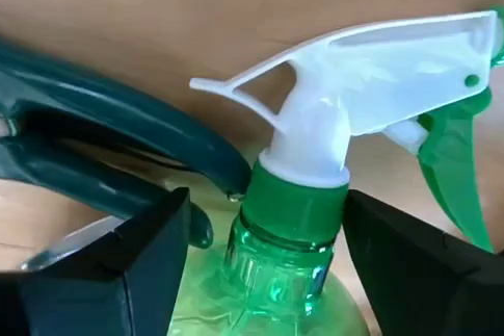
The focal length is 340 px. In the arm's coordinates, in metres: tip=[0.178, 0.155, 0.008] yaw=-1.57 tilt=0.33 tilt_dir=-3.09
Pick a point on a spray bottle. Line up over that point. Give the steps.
Spray bottle: at (344, 179)
Spot straight below the gripper: (271, 204)
Offset right in the picture ≈ 0.020 m
Offset up in the picture ≈ 0.015 m
Picture right, in the arm's axes = (cos(yaw), sin(yaw)) = (cos(-1.57), sin(-1.57)) = (0.001, -1.000)
Picture up, in the arm's axes = (-sin(yaw), cos(yaw)) = (1.000, 0.001)
Move = offset right · picture right + offset up · picture up = 0.020 · (0.001, -1.000) + 0.015 · (1.000, 0.001) = (0.015, -0.020) m
Goal = tip + move = (0.178, 0.155) + (0.015, -0.020) = (0.193, 0.135) m
Length of the move = √(0.015² + (-0.020)²) = 0.025 m
Already lined up (within 0.02 m)? 0.025 ≥ 0.02, so no
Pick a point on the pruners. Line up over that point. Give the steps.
Pruners: at (63, 127)
Spot straight below the gripper: (271, 204)
Offset right in the picture ≈ -0.065 m
Offset up in the picture ≈ 0.020 m
Picture right, in the arm's axes = (cos(yaw), sin(yaw)) = (cos(-1.57), sin(-1.57)) = (0.001, -1.000)
Picture up, in the arm's axes = (-sin(yaw), cos(yaw)) = (1.000, 0.001)
Move = offset right · picture right + offset up · picture up = -0.065 · (0.001, -1.000) + 0.020 · (1.000, 0.001) = (0.020, 0.065) m
Goal = tip + move = (0.178, 0.155) + (0.020, 0.065) = (0.198, 0.220) m
Length of the move = √(0.020² + 0.065²) = 0.068 m
Already lined up (within 0.02 m)? 0.068 ≥ 0.02, so no
